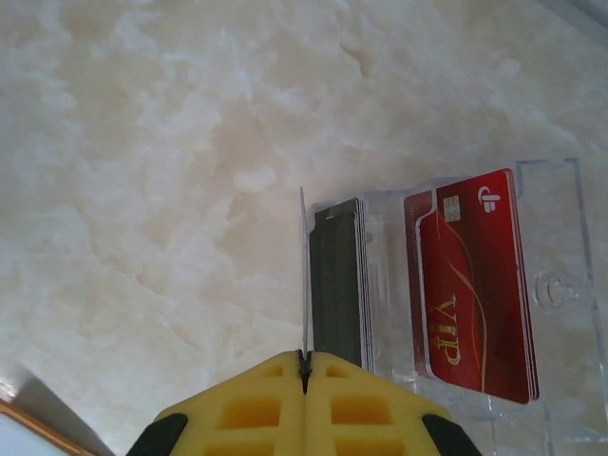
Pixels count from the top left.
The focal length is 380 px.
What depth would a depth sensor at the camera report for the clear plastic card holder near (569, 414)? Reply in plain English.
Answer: The camera is 22 centimetres from the clear plastic card holder near (569, 414).
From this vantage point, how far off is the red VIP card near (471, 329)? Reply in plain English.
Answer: It's about 15 centimetres away.
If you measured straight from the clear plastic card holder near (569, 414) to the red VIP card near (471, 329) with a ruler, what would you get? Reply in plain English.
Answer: They're about 14 centimetres apart.
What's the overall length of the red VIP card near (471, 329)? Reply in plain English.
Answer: About 8 centimetres.
